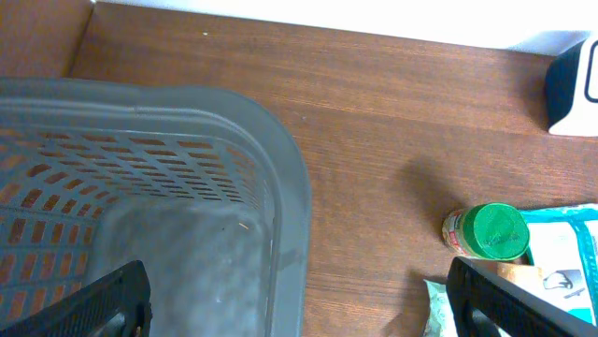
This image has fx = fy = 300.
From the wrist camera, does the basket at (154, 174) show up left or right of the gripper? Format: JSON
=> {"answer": "left"}
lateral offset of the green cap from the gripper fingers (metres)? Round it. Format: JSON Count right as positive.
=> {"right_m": 0.23}
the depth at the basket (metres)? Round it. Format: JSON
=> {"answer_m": 0.30}
